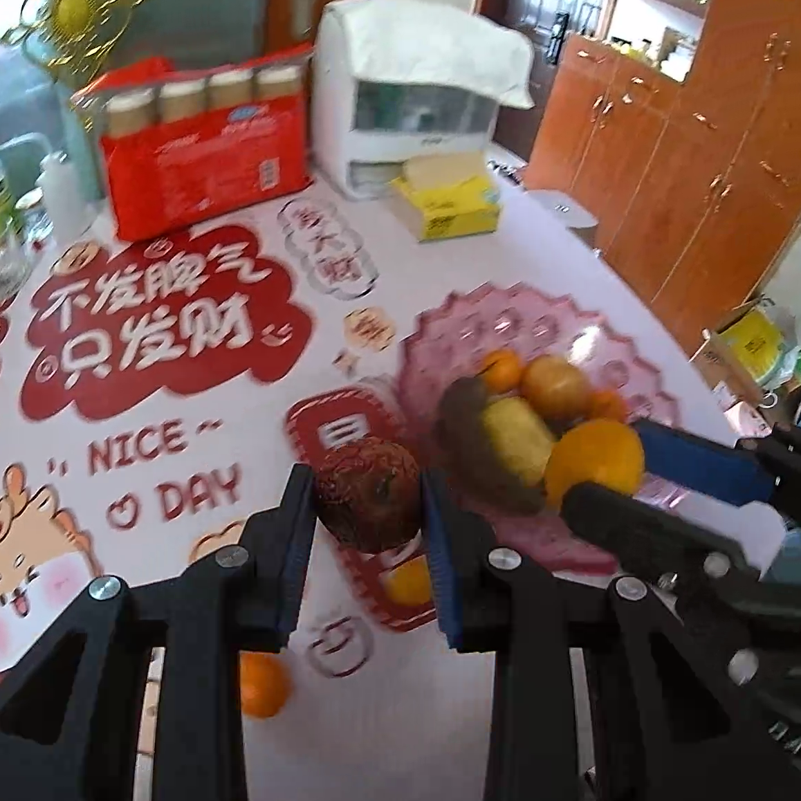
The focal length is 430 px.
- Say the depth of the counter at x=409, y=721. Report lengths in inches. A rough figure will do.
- About 8 in
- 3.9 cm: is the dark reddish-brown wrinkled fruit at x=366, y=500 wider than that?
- No
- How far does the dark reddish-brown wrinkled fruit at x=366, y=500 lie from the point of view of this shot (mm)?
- About 105 mm
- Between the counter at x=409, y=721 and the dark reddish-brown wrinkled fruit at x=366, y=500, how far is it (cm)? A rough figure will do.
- About 23 cm
